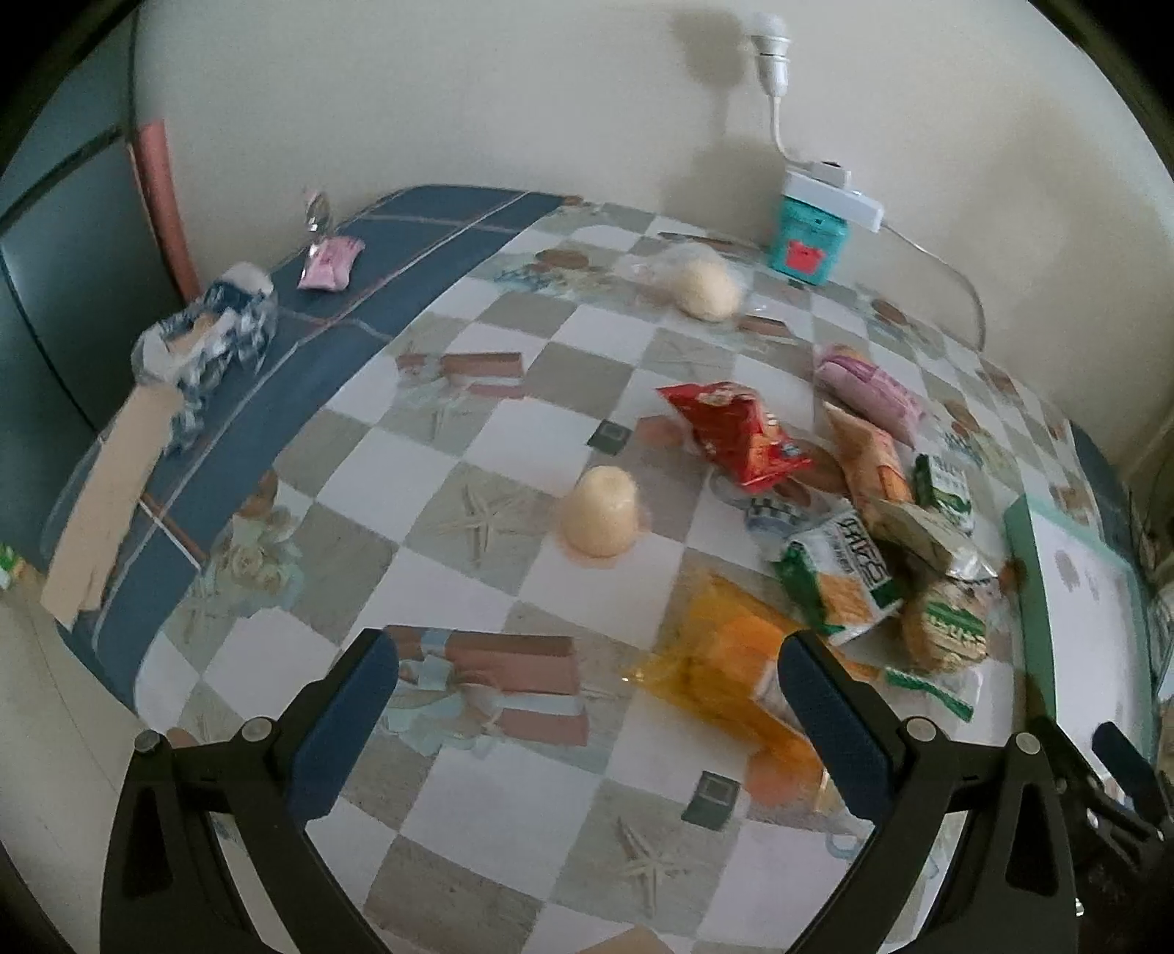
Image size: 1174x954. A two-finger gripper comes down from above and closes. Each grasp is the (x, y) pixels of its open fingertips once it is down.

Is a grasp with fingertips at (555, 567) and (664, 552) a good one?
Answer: No

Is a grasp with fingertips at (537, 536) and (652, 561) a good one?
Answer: No

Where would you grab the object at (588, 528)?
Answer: [[544, 512], [655, 535]]

